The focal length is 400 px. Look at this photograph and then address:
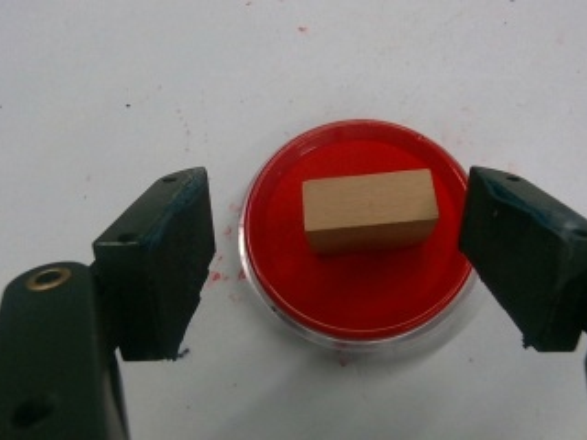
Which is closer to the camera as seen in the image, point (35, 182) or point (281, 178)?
point (281, 178)

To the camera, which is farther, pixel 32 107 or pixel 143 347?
pixel 32 107

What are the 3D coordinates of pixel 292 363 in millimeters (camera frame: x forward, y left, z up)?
(128, 0, -46)

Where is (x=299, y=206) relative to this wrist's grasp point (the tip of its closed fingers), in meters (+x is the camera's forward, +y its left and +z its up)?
(0.028, 0.009, 0.000)

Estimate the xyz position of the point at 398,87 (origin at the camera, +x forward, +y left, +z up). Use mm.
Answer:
(162, -44, 55)

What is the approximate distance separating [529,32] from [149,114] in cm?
16.7

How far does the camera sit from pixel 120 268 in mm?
73

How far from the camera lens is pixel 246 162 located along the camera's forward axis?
15.9cm

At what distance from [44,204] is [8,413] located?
0.444 feet

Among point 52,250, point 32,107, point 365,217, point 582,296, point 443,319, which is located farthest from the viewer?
point 32,107

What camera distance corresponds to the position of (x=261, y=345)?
0.132m

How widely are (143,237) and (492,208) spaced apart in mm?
75

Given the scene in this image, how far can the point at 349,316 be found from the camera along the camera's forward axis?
118 mm

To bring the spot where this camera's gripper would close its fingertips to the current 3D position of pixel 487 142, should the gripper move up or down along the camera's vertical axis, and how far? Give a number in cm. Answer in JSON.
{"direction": "up", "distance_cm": 2.5}

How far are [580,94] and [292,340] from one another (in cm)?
14.6

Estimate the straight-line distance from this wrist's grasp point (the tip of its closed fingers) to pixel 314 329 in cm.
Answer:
3.9

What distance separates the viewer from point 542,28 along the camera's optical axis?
16.4 centimetres

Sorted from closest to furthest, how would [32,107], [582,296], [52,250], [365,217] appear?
1. [582,296]
2. [365,217]
3. [52,250]
4. [32,107]

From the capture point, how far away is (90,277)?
7.2 cm

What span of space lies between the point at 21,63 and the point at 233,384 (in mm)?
181

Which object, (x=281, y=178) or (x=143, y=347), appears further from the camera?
(x=281, y=178)

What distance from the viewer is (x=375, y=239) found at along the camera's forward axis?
0.115 m

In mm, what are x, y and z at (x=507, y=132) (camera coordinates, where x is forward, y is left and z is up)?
(148, -83, 34)

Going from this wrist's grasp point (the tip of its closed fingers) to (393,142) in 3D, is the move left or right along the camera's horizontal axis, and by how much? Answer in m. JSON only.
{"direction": "right", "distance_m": 0.024}

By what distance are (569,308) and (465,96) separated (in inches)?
4.32

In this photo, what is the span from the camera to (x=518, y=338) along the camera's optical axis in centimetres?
12.1

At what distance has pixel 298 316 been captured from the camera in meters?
0.119
